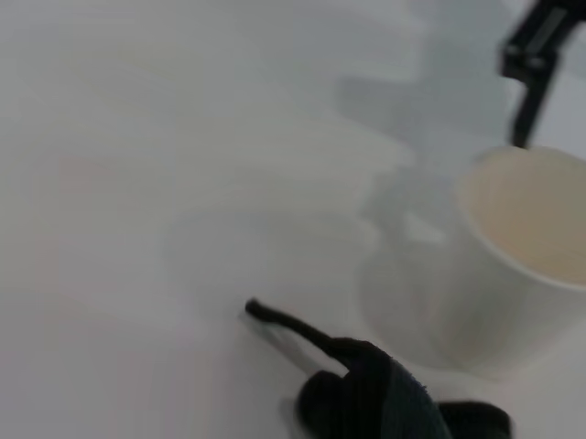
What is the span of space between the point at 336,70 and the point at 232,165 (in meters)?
0.124

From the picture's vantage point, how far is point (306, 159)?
32.3cm

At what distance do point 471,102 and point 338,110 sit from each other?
3.78 inches

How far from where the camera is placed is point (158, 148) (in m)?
0.312

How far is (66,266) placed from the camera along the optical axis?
0.831 feet

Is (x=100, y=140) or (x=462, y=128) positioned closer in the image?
(x=100, y=140)

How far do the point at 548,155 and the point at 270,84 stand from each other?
19.4cm

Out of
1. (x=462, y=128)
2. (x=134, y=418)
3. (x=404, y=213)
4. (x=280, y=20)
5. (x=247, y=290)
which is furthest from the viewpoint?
(x=280, y=20)

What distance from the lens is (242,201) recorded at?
29.4 cm

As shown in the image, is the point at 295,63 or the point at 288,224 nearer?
the point at 288,224

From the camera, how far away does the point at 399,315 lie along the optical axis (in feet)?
0.851

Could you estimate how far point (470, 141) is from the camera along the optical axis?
354 millimetres

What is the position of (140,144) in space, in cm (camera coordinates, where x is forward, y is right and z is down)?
(31.2, -8.2, -4.4)

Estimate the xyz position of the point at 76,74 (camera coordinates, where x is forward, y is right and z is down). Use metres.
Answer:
(0.345, -0.129, -0.091)

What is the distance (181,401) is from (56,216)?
0.114m

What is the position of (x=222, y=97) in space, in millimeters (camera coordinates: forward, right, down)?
(350, -41, -78)

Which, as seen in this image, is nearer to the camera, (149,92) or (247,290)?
(247,290)

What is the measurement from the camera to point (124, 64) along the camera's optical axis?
0.359 m

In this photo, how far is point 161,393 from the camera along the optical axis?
221 mm

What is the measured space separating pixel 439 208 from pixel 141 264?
16.3 cm

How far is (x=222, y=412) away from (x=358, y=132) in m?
0.195

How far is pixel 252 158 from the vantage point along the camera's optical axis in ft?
1.040

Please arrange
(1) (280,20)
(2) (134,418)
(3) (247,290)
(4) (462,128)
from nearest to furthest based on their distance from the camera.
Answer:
(2) (134,418) < (3) (247,290) < (4) (462,128) < (1) (280,20)
